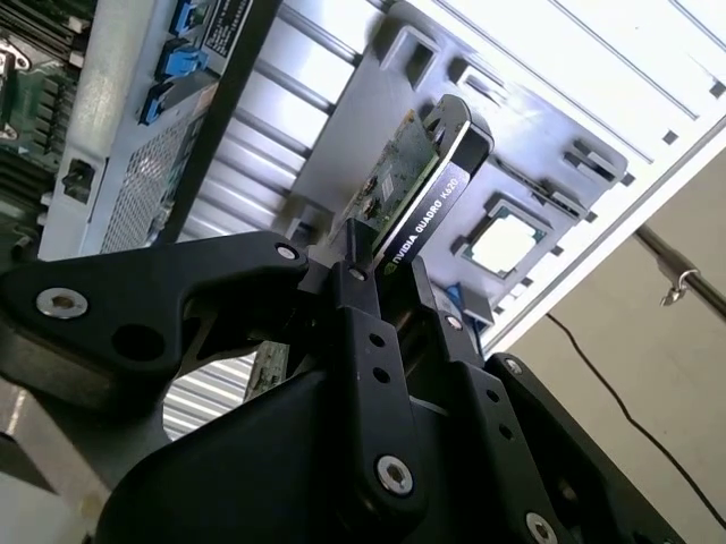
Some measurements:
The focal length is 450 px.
Question: Depth estimate for the spot at (566, 73), please.
Answer: 31.6 cm.

Question: Depth estimate for the spot at (370, 379), please.
Answer: 7.8 cm.

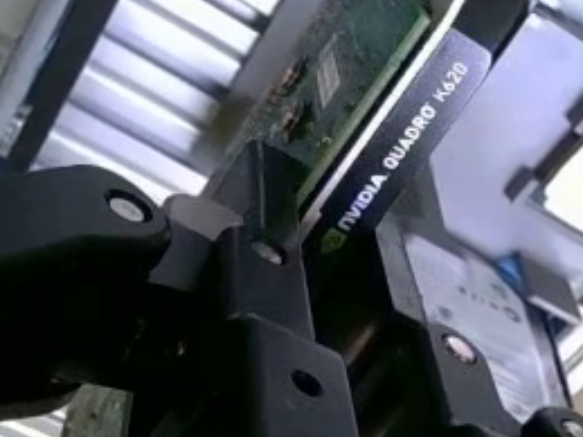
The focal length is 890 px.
Question: Depth estimate for the spot at (442, 402), please.
Answer: 10.5 cm.

Question: Depth estimate for the spot at (183, 172), please.
Answer: 44.6 cm.

